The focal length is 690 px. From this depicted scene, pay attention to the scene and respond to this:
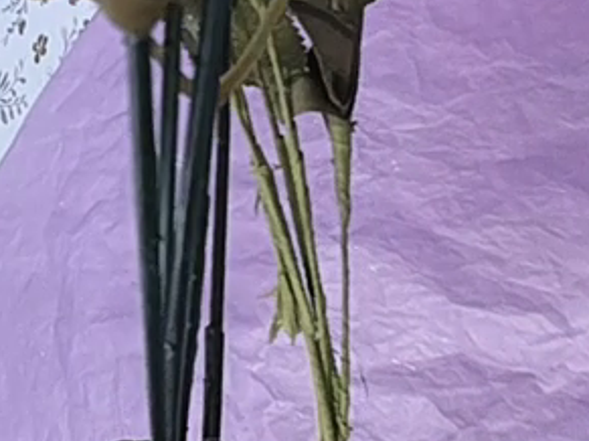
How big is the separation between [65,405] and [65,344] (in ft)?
0.100

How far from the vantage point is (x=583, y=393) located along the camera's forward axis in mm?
177

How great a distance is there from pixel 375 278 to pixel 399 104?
0.185ft

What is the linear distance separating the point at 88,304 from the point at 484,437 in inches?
7.71

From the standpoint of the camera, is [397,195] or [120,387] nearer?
[397,195]

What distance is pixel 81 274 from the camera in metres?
0.318

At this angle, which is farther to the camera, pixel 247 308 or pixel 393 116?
pixel 247 308

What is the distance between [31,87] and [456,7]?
0.841ft

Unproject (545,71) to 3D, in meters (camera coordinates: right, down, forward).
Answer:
(0.075, -0.041, 0.191)

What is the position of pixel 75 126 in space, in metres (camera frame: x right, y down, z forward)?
(-0.110, -0.047, 0.333)

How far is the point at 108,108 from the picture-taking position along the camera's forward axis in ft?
1.042

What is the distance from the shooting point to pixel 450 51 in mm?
211

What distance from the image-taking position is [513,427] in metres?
0.188

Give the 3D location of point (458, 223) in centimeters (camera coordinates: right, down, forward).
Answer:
(5.0, 0.2, 20.6)

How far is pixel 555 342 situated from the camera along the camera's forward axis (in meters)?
0.183

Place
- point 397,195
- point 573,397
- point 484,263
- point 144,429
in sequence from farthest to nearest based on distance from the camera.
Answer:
point 144,429 → point 397,195 → point 484,263 → point 573,397

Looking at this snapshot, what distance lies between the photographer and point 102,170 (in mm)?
316

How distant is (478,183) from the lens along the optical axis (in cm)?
20.3

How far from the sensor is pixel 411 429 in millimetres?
208

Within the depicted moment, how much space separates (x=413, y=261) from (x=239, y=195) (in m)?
0.078

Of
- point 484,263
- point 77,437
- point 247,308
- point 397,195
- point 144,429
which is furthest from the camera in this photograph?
point 77,437

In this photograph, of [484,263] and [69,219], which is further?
[69,219]

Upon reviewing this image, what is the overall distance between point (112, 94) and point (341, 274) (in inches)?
6.05
